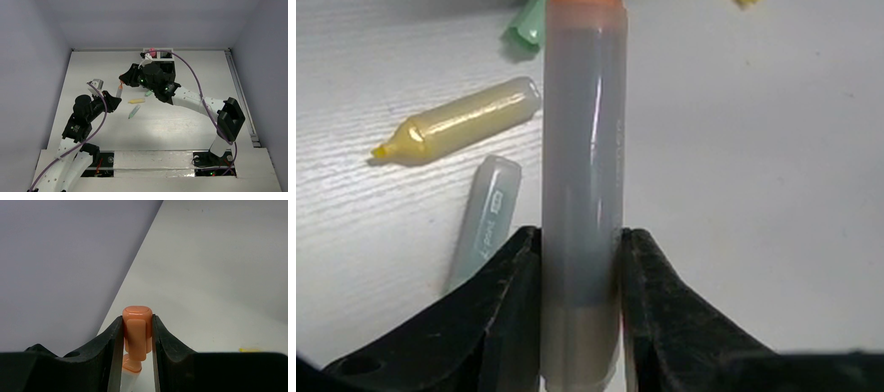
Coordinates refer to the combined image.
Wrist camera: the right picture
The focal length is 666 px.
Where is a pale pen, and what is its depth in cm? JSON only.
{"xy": [486, 217], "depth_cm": 34.9}
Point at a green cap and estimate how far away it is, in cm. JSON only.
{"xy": [525, 21], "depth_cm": 39.6}
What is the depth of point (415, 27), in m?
0.376
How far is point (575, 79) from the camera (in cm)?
12.3
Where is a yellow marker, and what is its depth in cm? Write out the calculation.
Pixel: (461, 121)
Edge pixels: (444, 104), (462, 148)
Apparent size = √((462 - 444)² + (148 - 104)²) = 48 px
Real size ≈ 2.6 cm
Distance = focal length × real size / apparent size = 666 × 2.6 / 48 = 36.1 cm
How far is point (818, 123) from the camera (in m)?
0.518
